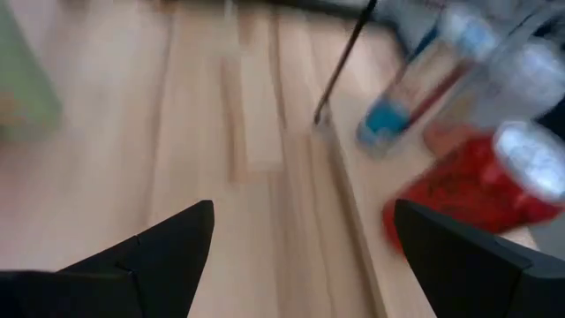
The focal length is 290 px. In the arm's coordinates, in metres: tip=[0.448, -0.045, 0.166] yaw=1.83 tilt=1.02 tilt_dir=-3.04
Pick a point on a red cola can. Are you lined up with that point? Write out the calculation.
Red cola can: at (493, 185)
Where the gripper would land if lowered vertically: (244, 298)
Gap right in the image ~ 0.124 m
Gap up in the image ~ 0.039 m
Image right, in the arm's axes = (cos(yaw), sin(yaw)) = (cos(1.83), sin(1.83)) = (-0.256, 0.967)
Image up, in the arm's axes = (-sin(yaw), cos(yaw)) = (-0.967, -0.256)
Move = gap right * image right + gap up * image up = 0.124 * (-0.256, 0.967) + 0.039 * (-0.967, -0.256) = (-0.069, 0.110) m
Target = tip + move = (0.448, -0.045) + (-0.069, 0.110) = (0.379, 0.065) m
Length of the move = sqrt((-0.069)**2 + 0.110**2) = 0.130 m
Lined up (within 0.02 m)? 0.130 >= 0.02, so no
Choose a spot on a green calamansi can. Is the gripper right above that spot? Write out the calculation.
Green calamansi can: at (30, 104)
Where the gripper would land if lowered vertically: (244, 298)
Gap right in the image ~ -0.189 m
Gap up in the image ~ 0.119 m
Image right, in the arm's axes = (cos(yaw), sin(yaw)) = (cos(1.83), sin(1.83)) = (-0.256, 0.967)
Image up, in the arm's axes = (-sin(yaw), cos(yaw)) = (-0.967, -0.256)
Move = gap right * image right + gap up * image up = -0.189 * (-0.256, 0.967) + 0.119 * (-0.967, -0.256) = (-0.067, -0.213) m
Target = tip + move = (0.448, -0.045) + (-0.067, -0.213) = (0.381, -0.258) m
Length of the move = sqrt((-0.067)**2 + (-0.213)**2) = 0.223 m
Lined up (within 0.02 m)? 0.223 >= 0.02, so no
